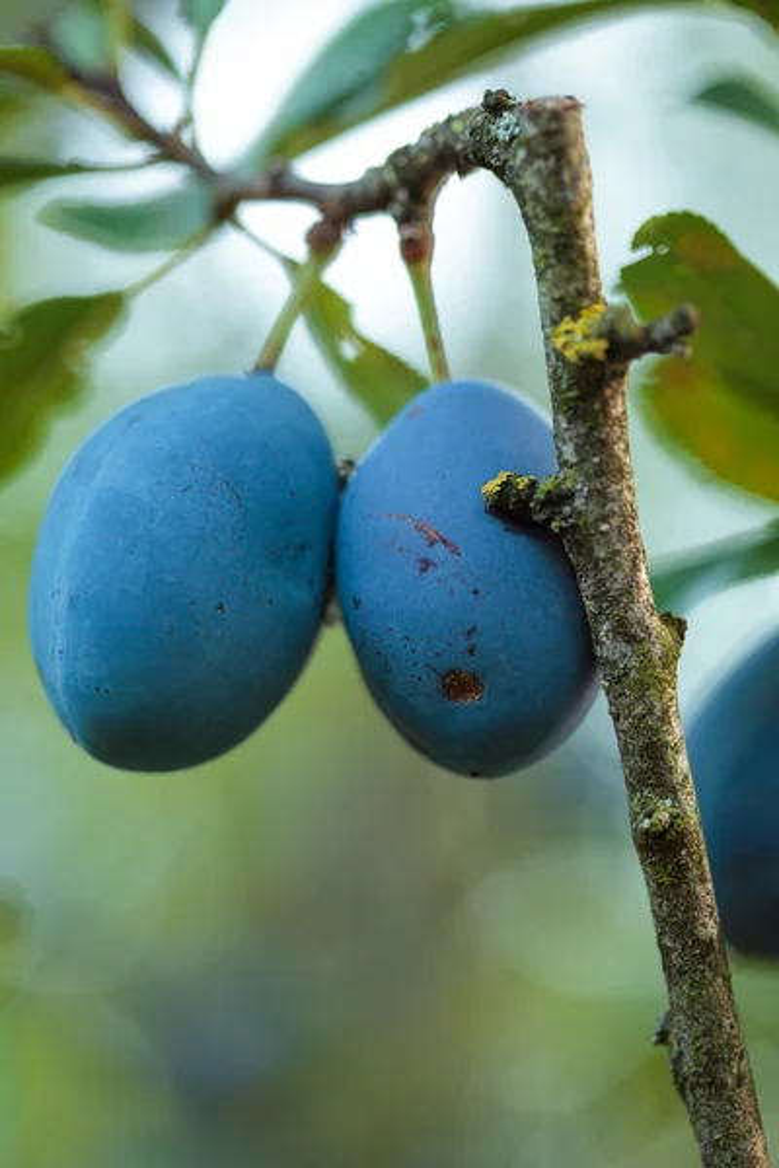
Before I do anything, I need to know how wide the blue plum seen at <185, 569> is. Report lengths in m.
Around 0.03 m across.

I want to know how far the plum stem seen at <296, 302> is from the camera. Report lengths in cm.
I'd estimate 25 cm.

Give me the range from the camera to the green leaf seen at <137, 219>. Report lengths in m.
The green leaf seen at <137, 219> sits about 0.26 m away.

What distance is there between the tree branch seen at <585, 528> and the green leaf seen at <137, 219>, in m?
Close to 0.09 m.

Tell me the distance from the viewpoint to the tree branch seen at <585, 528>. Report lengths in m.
I'd estimate 0.19 m.

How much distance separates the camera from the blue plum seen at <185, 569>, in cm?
Roughly 22 cm.

